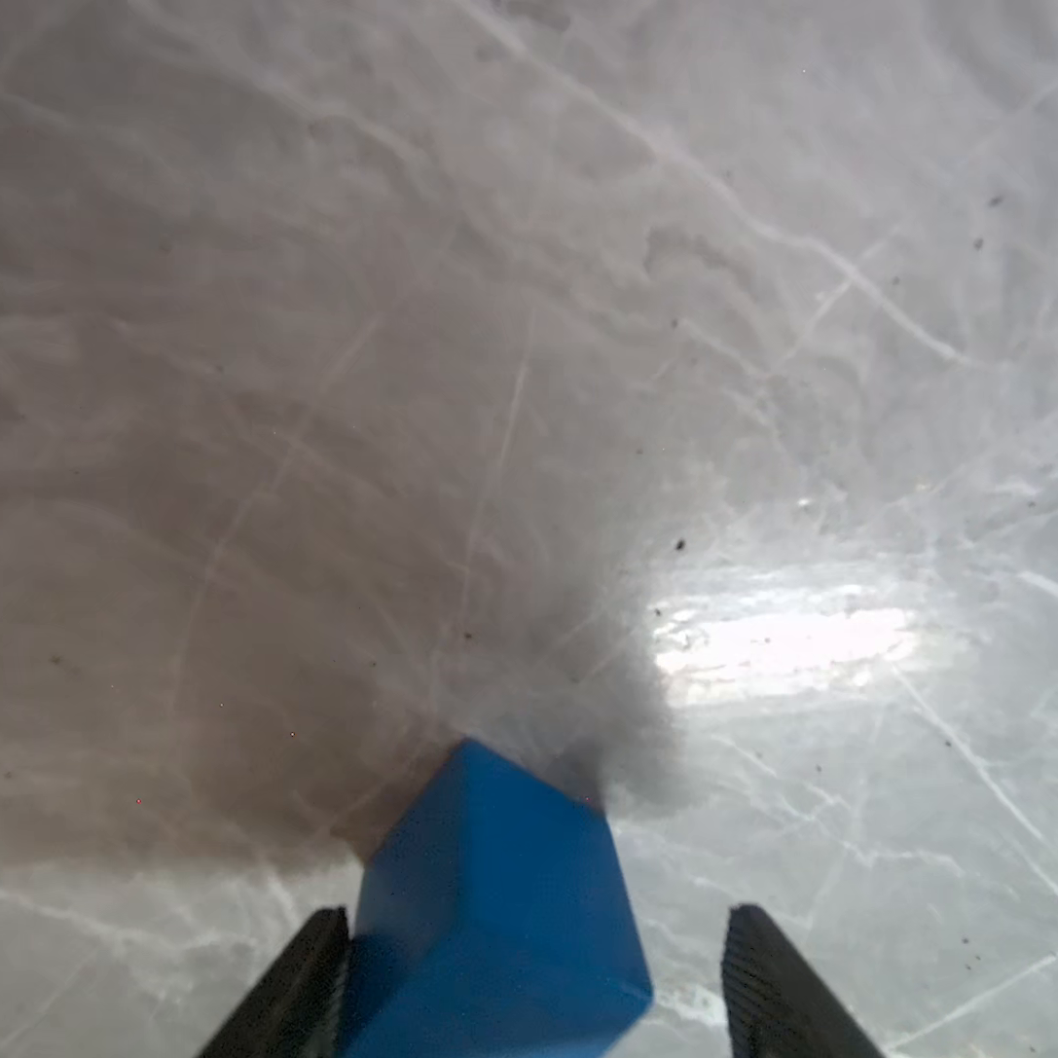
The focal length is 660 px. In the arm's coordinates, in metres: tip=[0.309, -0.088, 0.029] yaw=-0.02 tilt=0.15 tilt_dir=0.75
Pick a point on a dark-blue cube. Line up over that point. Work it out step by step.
Dark-blue cube: at (498, 940)
Spot straight below the gripper: (534, 951)
Offset right in the image ≈ -0.005 m
Offset up in the image ≈ 0.017 m
Image right, in the arm's axes = (cos(yaw), sin(yaw)) = (cos(-0.02), sin(-0.02)) = (1.000, -0.020)
Image up, in the arm's axes = (-sin(yaw), cos(yaw)) = (0.020, 1.000)
Move = offset right * image right + offset up * image up = -0.005 * (1.000, -0.020) + 0.017 * (0.020, 1.000) = (-0.005, 0.017) m
Target = tip + move = (0.309, -0.088) + (-0.005, 0.017) = (0.304, -0.071) m
Distance to move = sqrt((-0.005)^2 + 0.017^2) = 0.018 m
Lined up before the move (within 0.02 m)? 0.018 < 0.02, so yes
